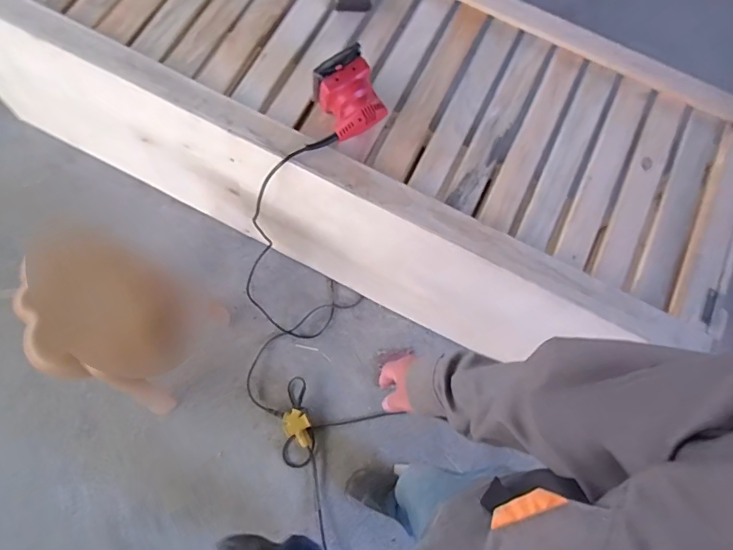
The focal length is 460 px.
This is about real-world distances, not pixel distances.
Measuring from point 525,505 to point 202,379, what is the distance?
1.177 metres

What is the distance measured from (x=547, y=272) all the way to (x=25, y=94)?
4.789ft

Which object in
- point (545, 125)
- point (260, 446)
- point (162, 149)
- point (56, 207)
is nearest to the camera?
point (545, 125)

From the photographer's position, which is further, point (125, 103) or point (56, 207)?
point (56, 207)

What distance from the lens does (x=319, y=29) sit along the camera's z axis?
995 millimetres

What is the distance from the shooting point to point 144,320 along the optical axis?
123.7cm

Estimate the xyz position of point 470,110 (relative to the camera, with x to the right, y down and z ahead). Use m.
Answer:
(0.211, -0.338, 0.989)

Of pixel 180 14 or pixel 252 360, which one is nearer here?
pixel 180 14

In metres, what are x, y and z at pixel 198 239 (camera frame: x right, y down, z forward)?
(-0.549, -0.113, 1.442)

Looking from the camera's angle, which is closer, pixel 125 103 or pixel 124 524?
pixel 125 103

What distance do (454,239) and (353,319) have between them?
573mm

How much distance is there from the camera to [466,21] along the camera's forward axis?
1.057 meters

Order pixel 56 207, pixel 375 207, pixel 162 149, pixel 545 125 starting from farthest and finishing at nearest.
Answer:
pixel 56 207 > pixel 162 149 > pixel 545 125 > pixel 375 207

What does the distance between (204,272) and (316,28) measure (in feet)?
2.348

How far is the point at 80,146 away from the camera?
1377 mm

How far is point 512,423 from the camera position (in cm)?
45.5

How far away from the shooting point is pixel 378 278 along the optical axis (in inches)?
48.32

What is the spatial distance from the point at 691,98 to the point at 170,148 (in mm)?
1154

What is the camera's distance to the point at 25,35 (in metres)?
0.885

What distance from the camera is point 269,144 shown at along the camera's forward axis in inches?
34.66

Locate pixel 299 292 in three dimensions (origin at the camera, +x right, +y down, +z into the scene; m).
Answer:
(-0.211, 0.055, 1.391)

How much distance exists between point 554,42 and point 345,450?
1.118m

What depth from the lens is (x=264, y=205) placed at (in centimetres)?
110.8
